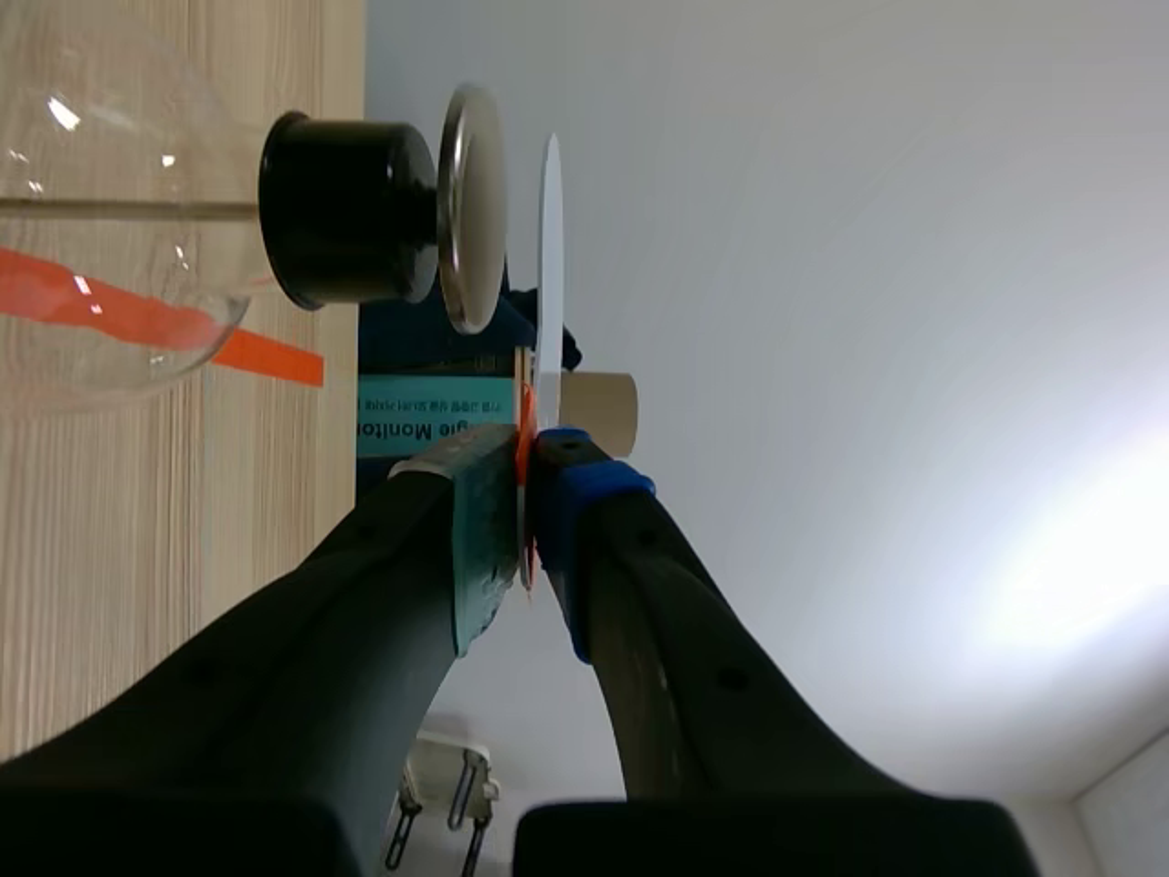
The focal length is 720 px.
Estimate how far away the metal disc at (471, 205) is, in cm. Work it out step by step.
True span: about 4.6 cm
Endpoints: (471, 86), (471, 333)
Span in the image = 333 - 86 = 247 px
Depth = focal length * true span / span in the image = 720 * 4.6 / 247 = 13.4 cm
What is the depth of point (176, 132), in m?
0.291
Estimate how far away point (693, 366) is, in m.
1.138
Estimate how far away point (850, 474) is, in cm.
128.5
